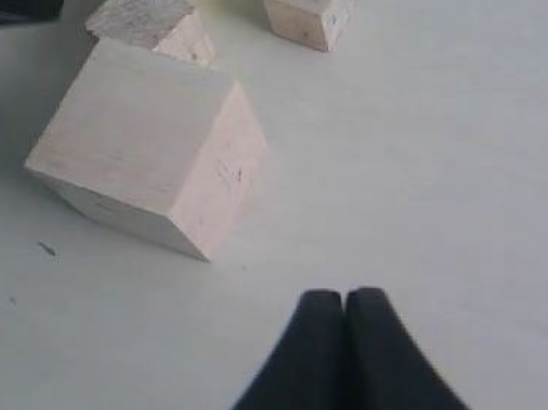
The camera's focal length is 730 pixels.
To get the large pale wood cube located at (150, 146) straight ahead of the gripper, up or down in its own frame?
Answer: down
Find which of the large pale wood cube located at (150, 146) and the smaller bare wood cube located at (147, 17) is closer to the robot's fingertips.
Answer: large pale wood cube
